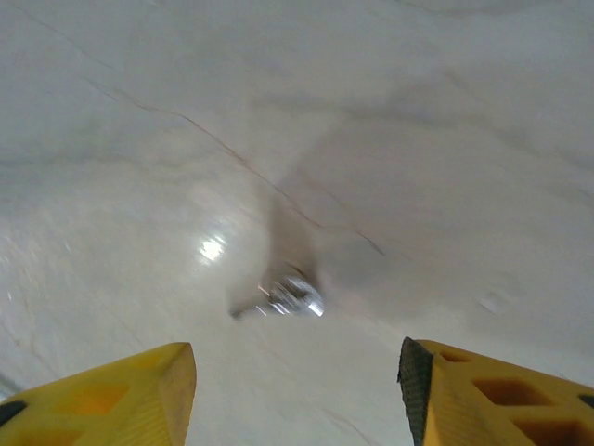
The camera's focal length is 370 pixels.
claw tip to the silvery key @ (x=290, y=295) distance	3 centimeters
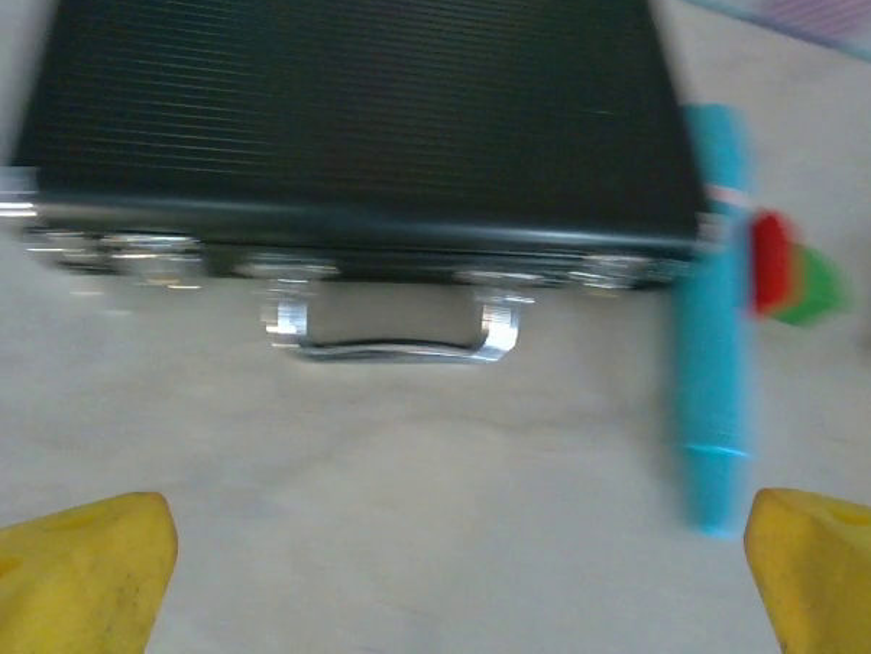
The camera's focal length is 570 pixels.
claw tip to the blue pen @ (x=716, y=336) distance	22 centimeters
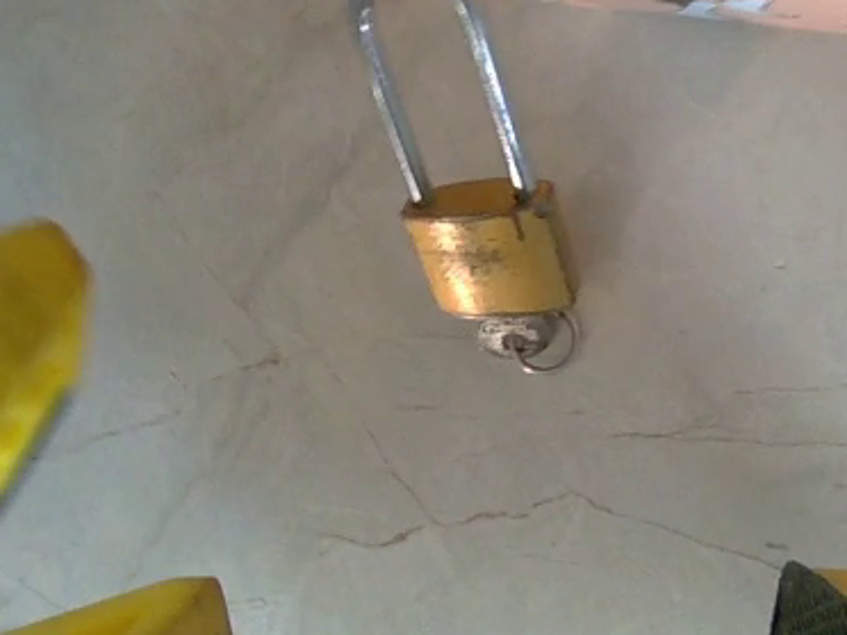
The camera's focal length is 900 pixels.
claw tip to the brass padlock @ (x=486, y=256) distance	9 centimeters
